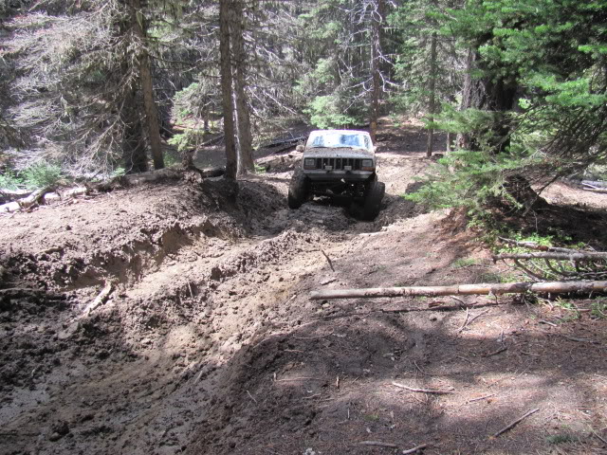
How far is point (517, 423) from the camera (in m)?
2.834
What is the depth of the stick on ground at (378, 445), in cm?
288.6
